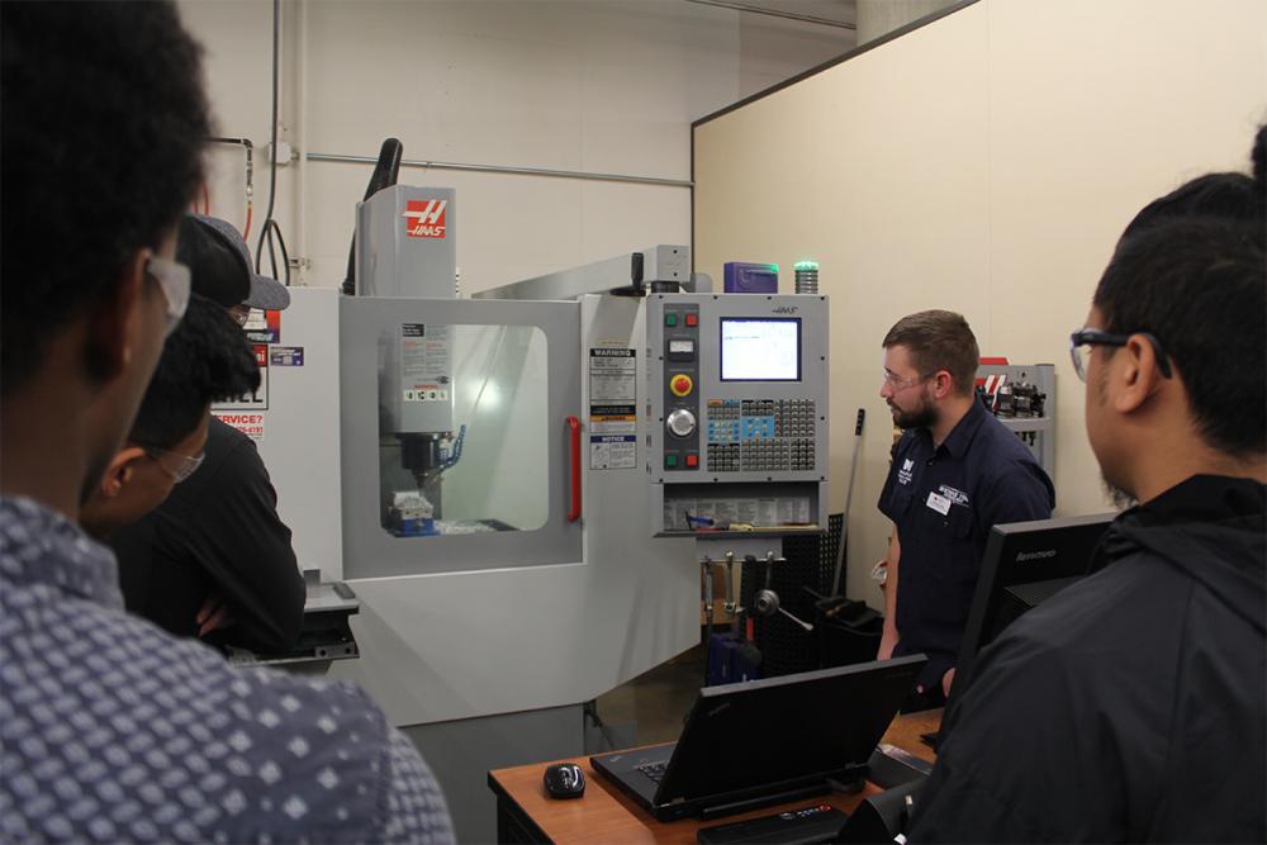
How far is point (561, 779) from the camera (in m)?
1.63
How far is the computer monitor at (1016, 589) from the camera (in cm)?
124.9
